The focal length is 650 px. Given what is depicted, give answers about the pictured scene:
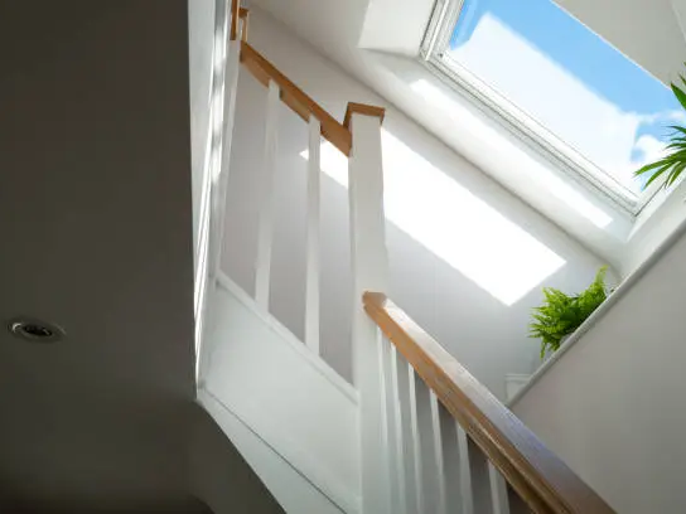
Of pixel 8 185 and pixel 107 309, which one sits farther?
pixel 107 309

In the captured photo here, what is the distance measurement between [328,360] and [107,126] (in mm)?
2247

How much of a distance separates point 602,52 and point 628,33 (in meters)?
0.46

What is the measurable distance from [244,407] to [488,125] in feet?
8.12

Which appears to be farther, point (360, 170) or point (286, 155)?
point (286, 155)

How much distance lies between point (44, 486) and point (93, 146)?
1.80m

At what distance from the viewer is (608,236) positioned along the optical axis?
11.1 feet

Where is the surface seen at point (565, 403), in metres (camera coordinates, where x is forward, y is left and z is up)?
(2.28, -0.78, -0.51)

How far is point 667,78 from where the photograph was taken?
2.90 m

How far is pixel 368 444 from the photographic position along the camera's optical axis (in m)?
1.63

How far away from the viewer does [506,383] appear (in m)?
3.17

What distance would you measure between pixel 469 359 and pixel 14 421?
2.08 meters

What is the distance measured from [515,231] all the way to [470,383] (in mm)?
2545

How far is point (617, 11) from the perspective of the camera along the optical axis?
2862 millimetres

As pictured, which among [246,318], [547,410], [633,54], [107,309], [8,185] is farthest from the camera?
[633,54]

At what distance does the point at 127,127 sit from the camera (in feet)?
2.96

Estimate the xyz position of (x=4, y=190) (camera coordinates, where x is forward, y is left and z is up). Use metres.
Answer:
(1.01, 0.52, 0.10)

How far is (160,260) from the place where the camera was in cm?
116

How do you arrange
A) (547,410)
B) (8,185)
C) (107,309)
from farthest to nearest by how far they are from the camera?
(547,410), (107,309), (8,185)

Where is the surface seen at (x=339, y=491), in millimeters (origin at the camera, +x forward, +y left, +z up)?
(1572, 8, -567)

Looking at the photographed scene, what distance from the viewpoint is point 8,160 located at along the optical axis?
0.95 metres

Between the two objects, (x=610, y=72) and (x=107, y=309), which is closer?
(x=107, y=309)

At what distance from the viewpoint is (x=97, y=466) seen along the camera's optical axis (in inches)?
83.6
